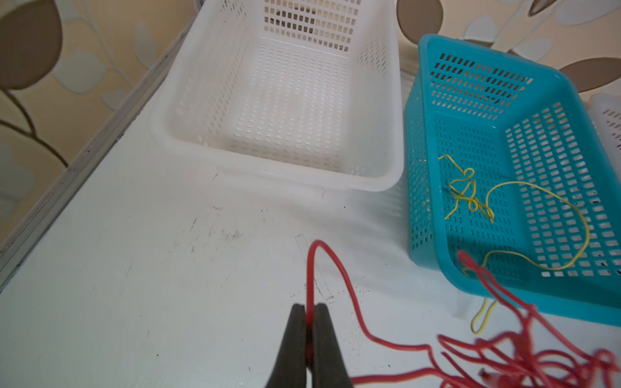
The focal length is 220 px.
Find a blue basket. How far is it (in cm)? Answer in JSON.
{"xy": [495, 109], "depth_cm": 40.3}
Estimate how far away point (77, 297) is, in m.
0.23
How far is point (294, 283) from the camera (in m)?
0.27
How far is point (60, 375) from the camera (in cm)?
21.2
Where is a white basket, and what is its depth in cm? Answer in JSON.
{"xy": [279, 100], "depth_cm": 37.0}
